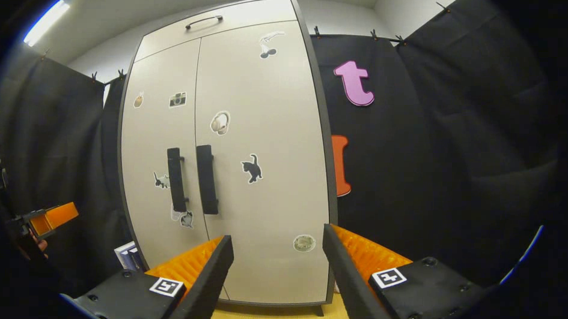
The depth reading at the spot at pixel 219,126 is 351 millimeters.
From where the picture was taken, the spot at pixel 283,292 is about 364 millimeters away.
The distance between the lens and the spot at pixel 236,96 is 350 millimeters.
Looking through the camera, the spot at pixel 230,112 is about 351 millimeters away.
